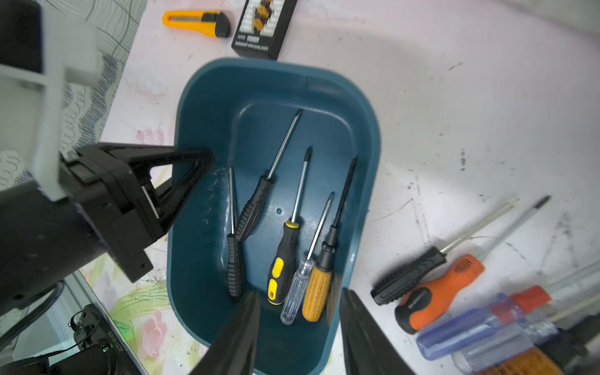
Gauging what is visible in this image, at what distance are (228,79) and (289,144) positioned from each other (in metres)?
0.083

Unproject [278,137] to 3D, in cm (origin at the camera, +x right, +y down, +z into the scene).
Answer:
(-2.0, -4.9, 23.3)

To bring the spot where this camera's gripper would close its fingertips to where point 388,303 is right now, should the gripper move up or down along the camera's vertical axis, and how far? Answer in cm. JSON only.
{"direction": "down", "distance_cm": 5.5}

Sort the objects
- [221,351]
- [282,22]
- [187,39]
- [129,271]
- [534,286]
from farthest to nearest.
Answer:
[187,39], [282,22], [534,286], [129,271], [221,351]

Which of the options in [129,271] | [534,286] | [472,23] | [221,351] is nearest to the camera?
[221,351]

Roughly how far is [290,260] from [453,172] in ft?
0.583

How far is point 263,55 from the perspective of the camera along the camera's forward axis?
10.73 inches

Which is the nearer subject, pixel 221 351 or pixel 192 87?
pixel 221 351

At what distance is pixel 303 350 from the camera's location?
202 mm

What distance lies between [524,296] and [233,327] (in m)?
0.221

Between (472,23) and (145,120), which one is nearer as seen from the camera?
(472,23)

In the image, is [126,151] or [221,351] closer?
[221,351]

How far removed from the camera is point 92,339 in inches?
14.64

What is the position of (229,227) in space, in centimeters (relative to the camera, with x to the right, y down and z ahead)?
(-8.2, 4.9, 25.7)

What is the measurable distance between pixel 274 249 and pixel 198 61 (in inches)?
12.09

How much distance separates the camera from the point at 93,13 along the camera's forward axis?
1.295ft

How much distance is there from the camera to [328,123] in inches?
8.59

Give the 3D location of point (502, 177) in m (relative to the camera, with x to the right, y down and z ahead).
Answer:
(0.179, -0.006, 0.182)

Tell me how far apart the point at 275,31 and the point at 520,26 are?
0.245 meters

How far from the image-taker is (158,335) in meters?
0.327

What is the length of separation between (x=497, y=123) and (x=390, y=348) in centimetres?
21.8

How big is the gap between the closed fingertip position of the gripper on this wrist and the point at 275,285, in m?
0.139

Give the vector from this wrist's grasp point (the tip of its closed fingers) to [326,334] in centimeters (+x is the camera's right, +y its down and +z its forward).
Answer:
(2.4, 6.3, 7.6)

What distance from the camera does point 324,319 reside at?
205 millimetres

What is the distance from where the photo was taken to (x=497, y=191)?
0.183 m

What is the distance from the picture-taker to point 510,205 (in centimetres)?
17.7

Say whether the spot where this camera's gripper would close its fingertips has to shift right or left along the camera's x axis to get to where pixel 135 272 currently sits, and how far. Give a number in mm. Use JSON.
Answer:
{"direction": "left", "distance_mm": 102}
